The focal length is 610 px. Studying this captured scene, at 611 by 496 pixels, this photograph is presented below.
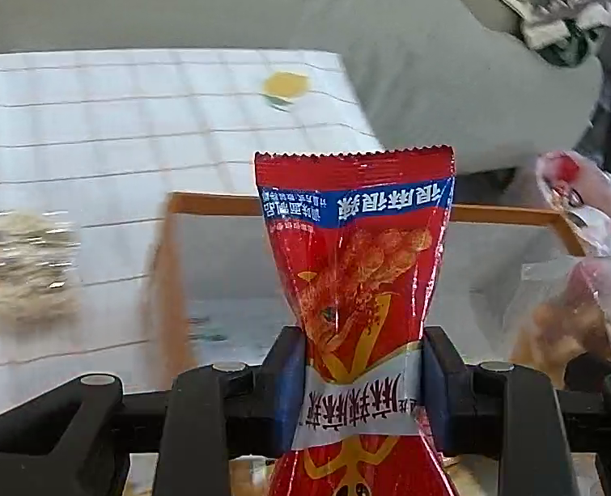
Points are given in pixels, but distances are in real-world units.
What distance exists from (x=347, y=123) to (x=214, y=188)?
186mm

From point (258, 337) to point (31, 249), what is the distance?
161 mm

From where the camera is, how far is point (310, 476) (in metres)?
0.136

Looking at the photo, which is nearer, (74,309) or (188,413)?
(188,413)

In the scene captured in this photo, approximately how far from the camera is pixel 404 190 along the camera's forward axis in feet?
0.519

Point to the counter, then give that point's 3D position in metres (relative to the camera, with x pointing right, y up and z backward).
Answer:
[59,136], at (-0.204, 0.088, -0.461)

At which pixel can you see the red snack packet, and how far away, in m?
[357, 274], 0.151 m

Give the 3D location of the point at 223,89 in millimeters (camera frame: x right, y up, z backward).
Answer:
(-81, 151, -564)

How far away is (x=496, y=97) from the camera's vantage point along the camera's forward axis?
2.963 feet

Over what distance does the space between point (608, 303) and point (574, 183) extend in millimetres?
977

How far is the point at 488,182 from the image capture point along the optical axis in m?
1.101

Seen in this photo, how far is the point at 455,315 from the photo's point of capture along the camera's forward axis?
1.586 ft

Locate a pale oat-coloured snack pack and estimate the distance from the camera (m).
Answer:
(22,277), 0.355 m

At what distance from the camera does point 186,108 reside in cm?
53.1

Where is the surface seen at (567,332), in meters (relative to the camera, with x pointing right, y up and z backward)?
(0.089, -0.030, -0.192)

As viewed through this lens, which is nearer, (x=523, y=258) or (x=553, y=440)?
(x=553, y=440)

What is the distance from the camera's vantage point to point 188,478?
0.072 m

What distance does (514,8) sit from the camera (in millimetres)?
903

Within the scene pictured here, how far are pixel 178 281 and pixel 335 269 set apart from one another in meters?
0.153

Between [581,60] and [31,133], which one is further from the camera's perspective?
[581,60]
